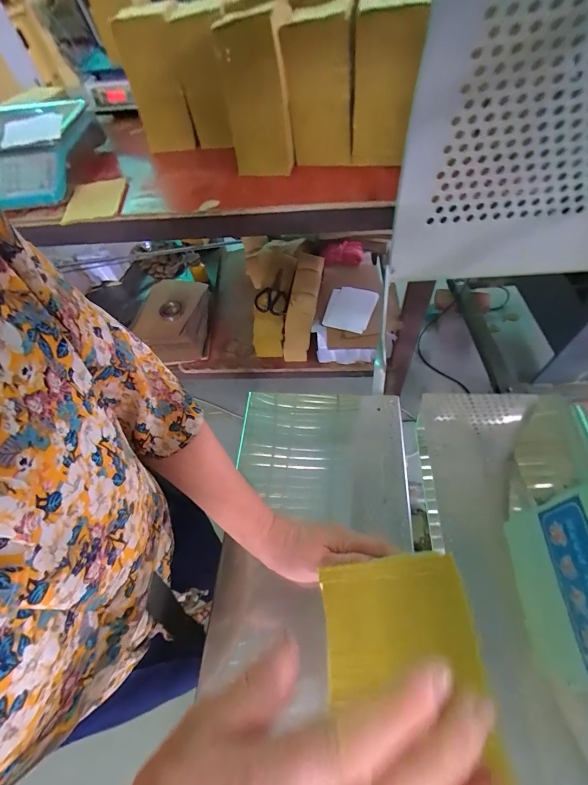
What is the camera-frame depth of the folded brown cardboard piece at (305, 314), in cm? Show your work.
Edge pixels: (312, 254), (291, 362)
Real size across the line of sight: about 35.5 cm
Size in pixels = sqrt((312 - 291)^2 + (362 - 254)^2) = 110 px
Focal length: about 340 px
Depth = focal length * real size / size in pixels = 340 * 35.5 / 110 = 109.7 cm
